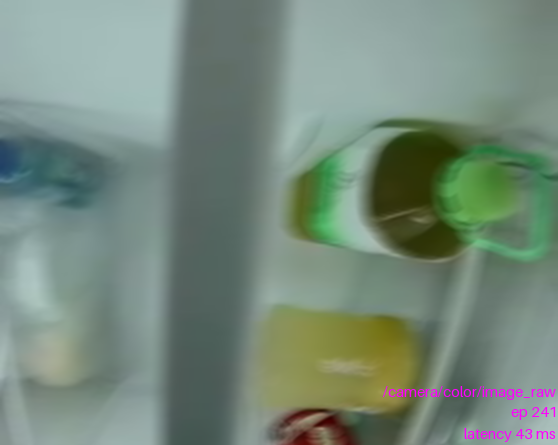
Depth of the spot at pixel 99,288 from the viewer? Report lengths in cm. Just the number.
40.7
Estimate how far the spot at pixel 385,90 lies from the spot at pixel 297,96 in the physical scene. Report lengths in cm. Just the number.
5.6
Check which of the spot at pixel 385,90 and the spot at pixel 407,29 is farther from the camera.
spot at pixel 385,90
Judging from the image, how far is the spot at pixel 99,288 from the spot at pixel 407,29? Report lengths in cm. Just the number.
46.4
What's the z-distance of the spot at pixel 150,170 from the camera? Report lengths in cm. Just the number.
47.4
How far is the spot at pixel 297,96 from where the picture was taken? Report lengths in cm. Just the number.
21.2
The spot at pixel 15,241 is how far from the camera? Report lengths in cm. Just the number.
24.6
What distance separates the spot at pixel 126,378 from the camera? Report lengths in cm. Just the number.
47.7
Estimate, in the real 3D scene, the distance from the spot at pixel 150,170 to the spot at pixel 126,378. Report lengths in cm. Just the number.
38.5
